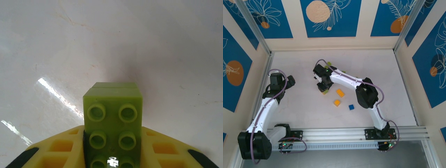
<question>Need depth of the spot at (x=194, y=136) from the camera.</question>
<answer>6.0in.</answer>
<question>Guess how far the lime green lego brick at (x=113, y=105) is from the lens.</question>
<answer>2.9in.</answer>
<question>Of the spot at (x=118, y=128) and the spot at (x=168, y=94), which is a longer way from the camera?</question>
<answer>The spot at (x=168, y=94).</answer>
<question>Please tell me the depth of the spot at (x=130, y=31) as seen from the camera.</question>
<answer>5.3in.</answer>
<question>In this picture, how far from the camera is the spot at (x=185, y=86)?</question>
<answer>5.6in.</answer>
<question>Taking depth into account, what's the distance between the lime green lego brick at (x=113, y=105) and the spot at (x=185, y=86)?</question>
<answer>4.1in.</answer>
